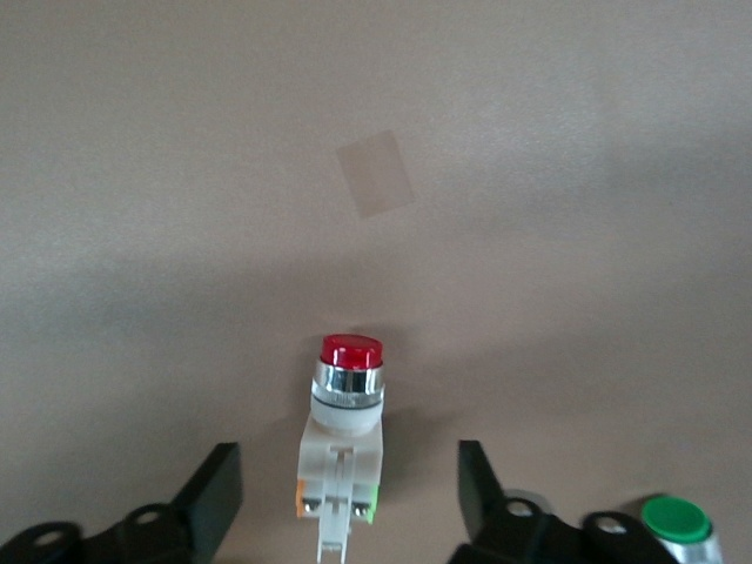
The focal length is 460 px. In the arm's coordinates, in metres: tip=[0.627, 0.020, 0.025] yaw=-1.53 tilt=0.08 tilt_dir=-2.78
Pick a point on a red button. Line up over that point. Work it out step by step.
Red button: at (347, 422)
Going straight down, the gripper lands at: (351, 459)
Gap right in the picture: about -0.001 m
Gap up in the picture: about 0.013 m
Picture right, in the arm's axes = (cos(yaw), sin(yaw)) = (cos(-1.53), sin(-1.53)) = (0.041, -0.999)
Picture up, in the arm's axes = (-sin(yaw), cos(yaw)) = (0.999, 0.041)
Move = gap right * picture right + gap up * picture up = -0.001 * (0.041, -0.999) + 0.013 * (0.999, 0.041) = (0.013, 0.002) m
Goal = tip + move = (0.627, 0.020) + (0.013, 0.002) = (0.640, 0.022) m
Distance to move = sqrt(0.013^2 + 0.002^2) = 0.013 m
Lined up to begin with (within 0.02 m)? 0.013 < 0.02, so yes
